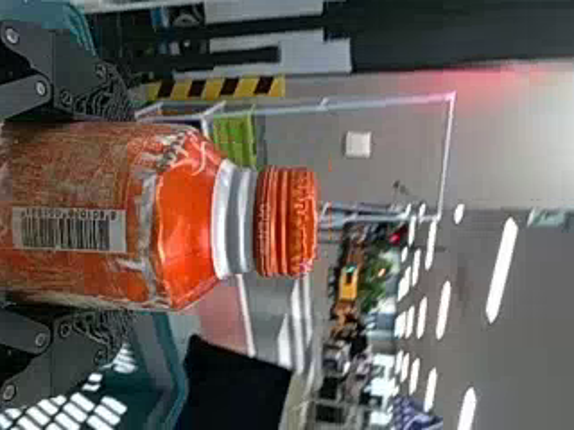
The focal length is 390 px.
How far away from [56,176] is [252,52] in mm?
1495

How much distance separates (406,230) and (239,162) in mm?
5845

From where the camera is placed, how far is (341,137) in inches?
81.37

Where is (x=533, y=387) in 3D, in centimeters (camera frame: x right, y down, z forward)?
(206.0, 144.8, 326.8)

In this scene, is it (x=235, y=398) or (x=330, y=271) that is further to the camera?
(x=330, y=271)

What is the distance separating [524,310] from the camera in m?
3.469

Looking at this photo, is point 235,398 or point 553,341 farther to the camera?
point 553,341

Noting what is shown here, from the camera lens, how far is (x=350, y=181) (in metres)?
2.162

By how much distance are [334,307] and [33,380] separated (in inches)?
291.89

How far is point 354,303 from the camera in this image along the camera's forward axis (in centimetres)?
726.6

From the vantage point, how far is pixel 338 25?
44.35 inches

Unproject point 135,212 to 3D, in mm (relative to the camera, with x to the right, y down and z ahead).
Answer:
(-47, -1, 118)

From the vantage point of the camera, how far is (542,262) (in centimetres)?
323.1

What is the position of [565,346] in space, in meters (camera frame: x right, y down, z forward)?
(2.046, 0.968, 2.874)

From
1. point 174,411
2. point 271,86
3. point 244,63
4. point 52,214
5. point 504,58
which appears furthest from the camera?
point 271,86

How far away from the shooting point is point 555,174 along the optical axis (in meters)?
1.911

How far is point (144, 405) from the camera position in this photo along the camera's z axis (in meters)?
0.460

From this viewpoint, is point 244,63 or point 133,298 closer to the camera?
point 133,298

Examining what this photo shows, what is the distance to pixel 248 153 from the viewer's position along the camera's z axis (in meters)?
1.870

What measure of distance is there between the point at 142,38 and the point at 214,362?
1.810 m

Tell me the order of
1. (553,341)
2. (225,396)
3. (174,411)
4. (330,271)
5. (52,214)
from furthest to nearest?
(330,271)
(553,341)
(225,396)
(174,411)
(52,214)

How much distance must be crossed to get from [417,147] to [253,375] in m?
1.593

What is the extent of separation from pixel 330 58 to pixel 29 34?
76.64 inches
